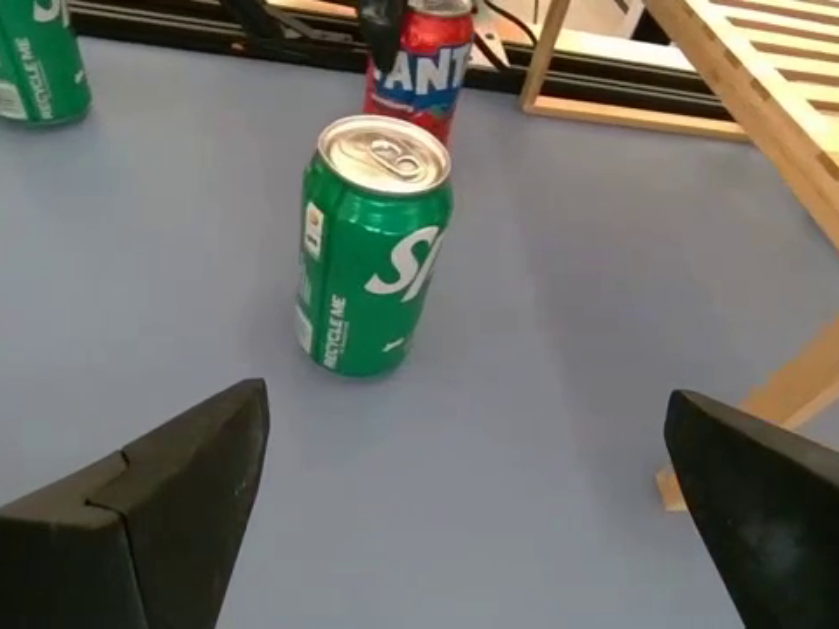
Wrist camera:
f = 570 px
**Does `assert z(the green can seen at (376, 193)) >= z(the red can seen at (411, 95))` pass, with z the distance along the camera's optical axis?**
No

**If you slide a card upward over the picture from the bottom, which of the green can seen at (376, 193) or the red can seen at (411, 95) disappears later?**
The red can

